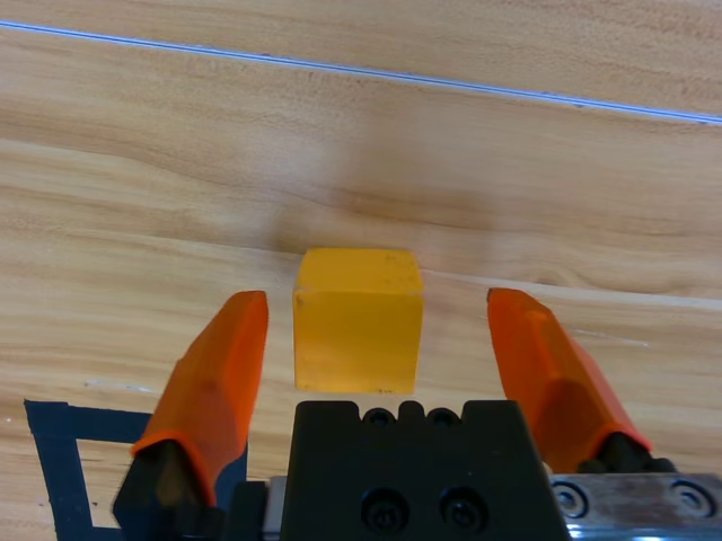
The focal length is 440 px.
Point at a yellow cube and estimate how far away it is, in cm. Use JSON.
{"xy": [358, 320], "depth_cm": 13.2}
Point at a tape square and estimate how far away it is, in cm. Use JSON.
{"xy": [50, 445], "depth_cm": 21.1}
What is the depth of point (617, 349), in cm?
18.6
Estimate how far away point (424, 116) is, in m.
0.148
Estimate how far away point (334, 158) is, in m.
0.154
